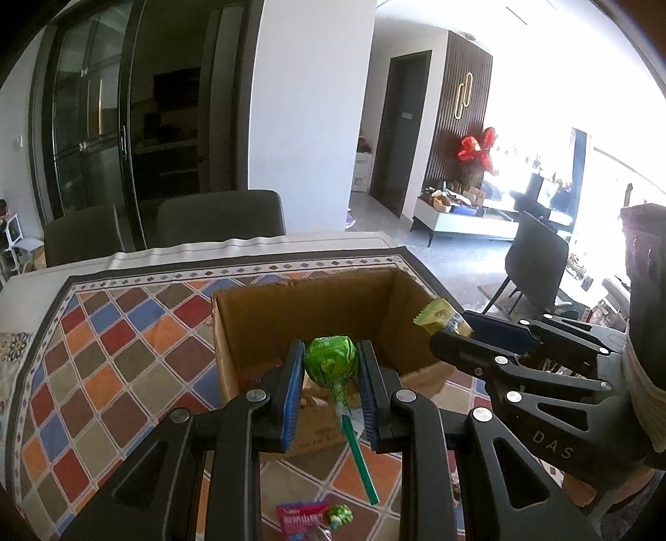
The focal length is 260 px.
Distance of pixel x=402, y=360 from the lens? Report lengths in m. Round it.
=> 0.3
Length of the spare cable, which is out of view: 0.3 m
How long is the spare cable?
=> 0.3 m
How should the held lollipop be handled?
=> Keep a gentle, steady grip on its wrapped head so the candy doesn't crack or slip.
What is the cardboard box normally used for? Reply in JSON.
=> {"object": "cardboard box", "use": "storing or carrying items"}
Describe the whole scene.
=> A black gripper holds up a wrapped green lollipop in front of an open cardboard box on a table with a colourful diamond pattern. Another gripper on the right holds a small yellow packet. Behind the table are dark chairs, a glass-paned door and a bright living area with red balloons.
